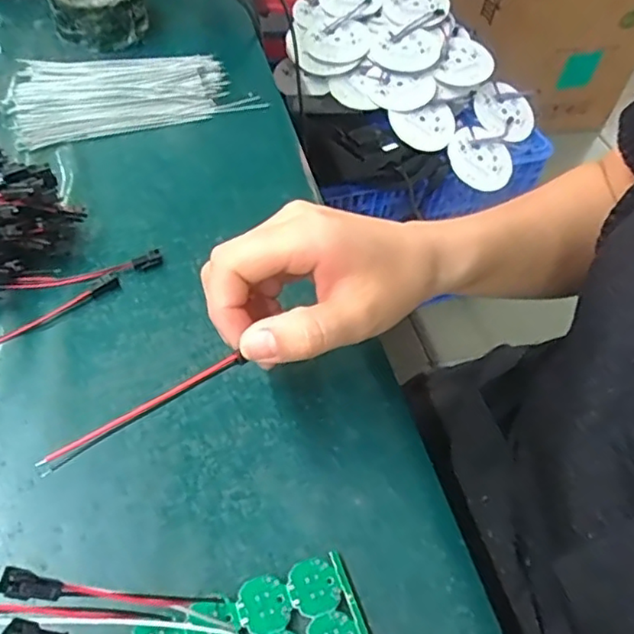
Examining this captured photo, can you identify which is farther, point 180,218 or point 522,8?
point 522,8

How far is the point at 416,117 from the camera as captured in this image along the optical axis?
100.0 centimetres

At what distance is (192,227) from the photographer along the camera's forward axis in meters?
0.390

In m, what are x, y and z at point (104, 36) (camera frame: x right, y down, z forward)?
(-0.185, -0.244, 0.499)

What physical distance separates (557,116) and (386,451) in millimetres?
1634

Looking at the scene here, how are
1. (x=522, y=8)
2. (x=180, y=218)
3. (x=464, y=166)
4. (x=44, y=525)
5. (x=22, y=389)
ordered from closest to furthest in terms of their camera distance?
(x=44, y=525), (x=22, y=389), (x=180, y=218), (x=464, y=166), (x=522, y=8)

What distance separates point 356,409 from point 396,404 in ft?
0.070

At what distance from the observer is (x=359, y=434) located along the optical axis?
0.315 meters

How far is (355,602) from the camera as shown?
0.261m

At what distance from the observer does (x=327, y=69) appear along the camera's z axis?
1.017 meters

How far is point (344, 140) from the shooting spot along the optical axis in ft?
3.141

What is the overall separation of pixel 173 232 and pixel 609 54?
156.4cm

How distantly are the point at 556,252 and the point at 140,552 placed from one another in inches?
11.07

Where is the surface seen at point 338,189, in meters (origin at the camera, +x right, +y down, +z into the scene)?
(0.032, -0.201, 0.937)

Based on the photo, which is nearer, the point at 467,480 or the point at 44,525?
the point at 44,525

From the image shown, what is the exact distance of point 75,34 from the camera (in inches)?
19.47

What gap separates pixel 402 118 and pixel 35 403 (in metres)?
0.832

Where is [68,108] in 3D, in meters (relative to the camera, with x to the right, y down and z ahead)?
(-0.191, -0.160, 0.442)

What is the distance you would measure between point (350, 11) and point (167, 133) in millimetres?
761

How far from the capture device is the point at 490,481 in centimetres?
39.8

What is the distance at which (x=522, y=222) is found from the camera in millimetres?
350

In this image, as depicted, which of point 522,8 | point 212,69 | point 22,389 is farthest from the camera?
point 522,8

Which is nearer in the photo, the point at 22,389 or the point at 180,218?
the point at 22,389
